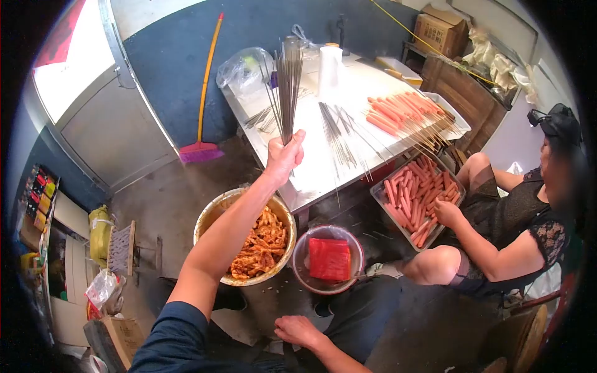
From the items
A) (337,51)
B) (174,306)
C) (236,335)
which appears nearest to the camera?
(174,306)

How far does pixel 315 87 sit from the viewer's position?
0.685 meters

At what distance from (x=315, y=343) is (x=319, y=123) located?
59.7 centimetres

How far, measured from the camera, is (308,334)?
1.086 feet

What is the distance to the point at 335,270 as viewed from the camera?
582 millimetres

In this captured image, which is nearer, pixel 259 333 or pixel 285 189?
pixel 285 189

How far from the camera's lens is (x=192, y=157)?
1033 millimetres

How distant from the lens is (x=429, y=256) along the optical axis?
0.411m

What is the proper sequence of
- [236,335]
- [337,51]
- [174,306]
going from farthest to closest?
1. [236,335]
2. [337,51]
3. [174,306]

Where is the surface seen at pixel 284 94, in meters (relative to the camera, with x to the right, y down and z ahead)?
(-0.026, -0.203, 0.364)

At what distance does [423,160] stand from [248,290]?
3.163 ft

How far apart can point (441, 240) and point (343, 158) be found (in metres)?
0.541

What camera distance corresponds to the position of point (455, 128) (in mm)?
585

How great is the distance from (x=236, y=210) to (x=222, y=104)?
0.870m

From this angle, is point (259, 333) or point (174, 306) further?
point (259, 333)

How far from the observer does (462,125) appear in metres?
0.662

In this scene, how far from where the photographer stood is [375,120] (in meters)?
0.557

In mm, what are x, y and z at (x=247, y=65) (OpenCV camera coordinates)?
(-210, -535, 661)

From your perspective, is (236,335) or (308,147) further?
(236,335)

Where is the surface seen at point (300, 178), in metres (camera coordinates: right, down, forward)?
(0.008, -0.031, 0.457)

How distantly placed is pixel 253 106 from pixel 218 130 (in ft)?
1.736

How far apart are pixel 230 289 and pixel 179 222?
0.523 m

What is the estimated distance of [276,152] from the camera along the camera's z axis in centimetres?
37.4
